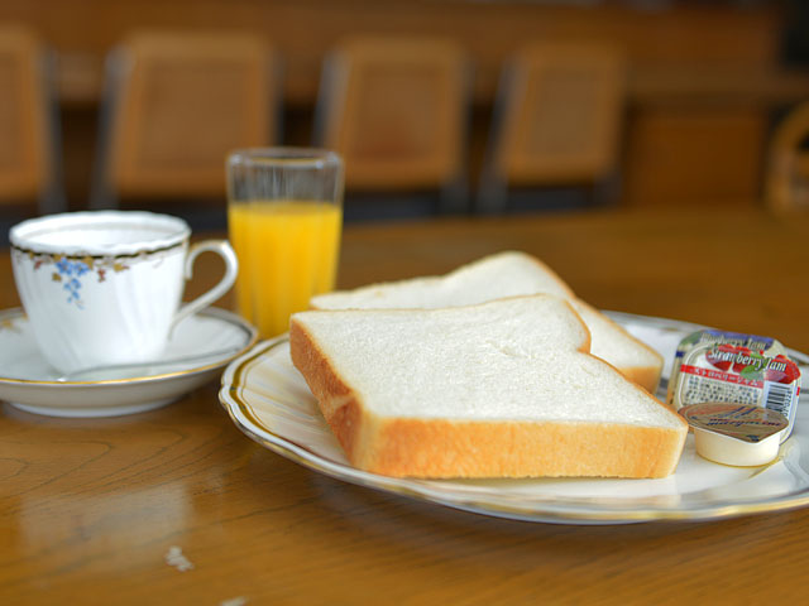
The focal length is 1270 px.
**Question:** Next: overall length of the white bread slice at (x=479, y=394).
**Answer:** 5.4 inches

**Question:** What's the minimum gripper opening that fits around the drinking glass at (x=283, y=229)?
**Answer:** 2.2 inches

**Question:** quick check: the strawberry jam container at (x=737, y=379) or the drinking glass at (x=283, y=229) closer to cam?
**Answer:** the strawberry jam container

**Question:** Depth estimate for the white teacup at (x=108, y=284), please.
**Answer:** 19.6 inches

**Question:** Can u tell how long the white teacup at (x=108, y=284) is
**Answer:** 3.4 inches

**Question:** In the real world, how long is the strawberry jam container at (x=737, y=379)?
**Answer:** 1.8 inches

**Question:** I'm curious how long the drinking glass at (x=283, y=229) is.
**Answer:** 3.6 inches

